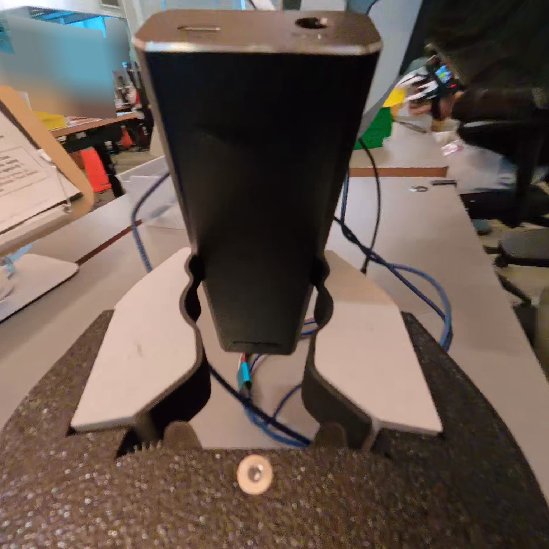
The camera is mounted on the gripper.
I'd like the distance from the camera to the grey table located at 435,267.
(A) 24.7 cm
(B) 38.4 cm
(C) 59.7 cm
(B) 38.4 cm
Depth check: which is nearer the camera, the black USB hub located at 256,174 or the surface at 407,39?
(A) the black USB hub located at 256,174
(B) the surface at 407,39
(A) the black USB hub located at 256,174
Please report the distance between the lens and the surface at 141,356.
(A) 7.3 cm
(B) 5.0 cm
(A) 7.3 cm
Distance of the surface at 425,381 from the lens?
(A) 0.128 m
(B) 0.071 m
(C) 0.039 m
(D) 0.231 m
(B) 0.071 m
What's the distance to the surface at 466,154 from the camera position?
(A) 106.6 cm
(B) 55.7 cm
(A) 106.6 cm
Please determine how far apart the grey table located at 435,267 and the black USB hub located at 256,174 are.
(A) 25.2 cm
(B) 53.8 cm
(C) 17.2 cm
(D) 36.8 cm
(D) 36.8 cm
